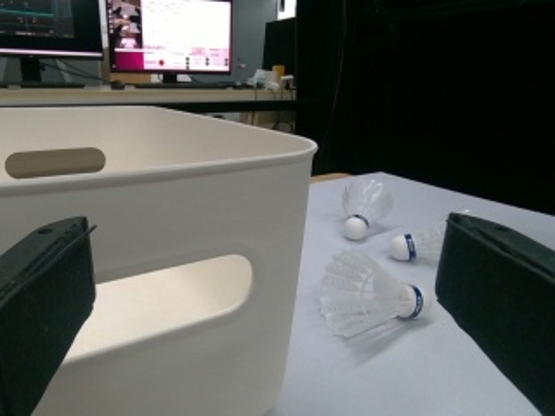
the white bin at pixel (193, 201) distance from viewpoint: 127 mm
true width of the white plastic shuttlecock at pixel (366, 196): 57 mm
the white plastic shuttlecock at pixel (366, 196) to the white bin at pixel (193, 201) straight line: 376 mm
